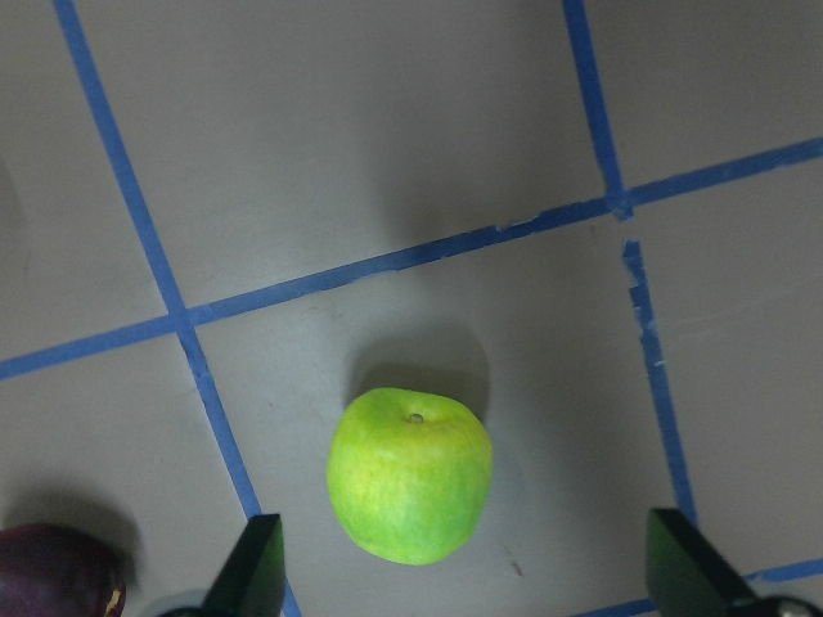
To slide the green apple at (x=409, y=456) toward the maroon apple at (x=58, y=572), which way should I push it, left or right, from the camera's view? Left.
Would a sideways shift to the camera's right take the gripper toward or away from the maroon apple at (x=58, y=572)? Away from.
